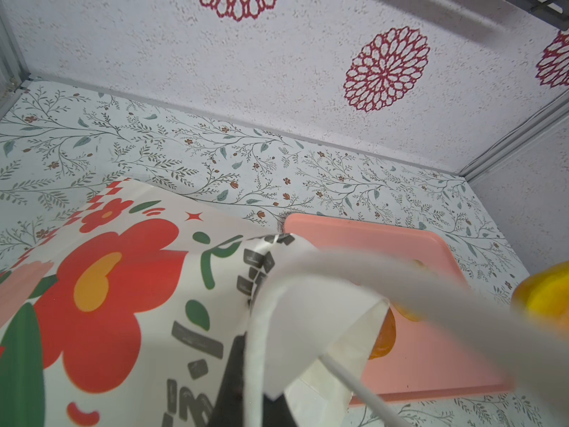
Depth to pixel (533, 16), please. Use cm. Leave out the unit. 52.8
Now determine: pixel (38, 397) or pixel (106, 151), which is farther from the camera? pixel (106, 151)
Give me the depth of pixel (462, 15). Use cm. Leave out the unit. 50.1
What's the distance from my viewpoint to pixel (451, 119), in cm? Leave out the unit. 69.1
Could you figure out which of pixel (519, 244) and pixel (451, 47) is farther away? pixel (519, 244)
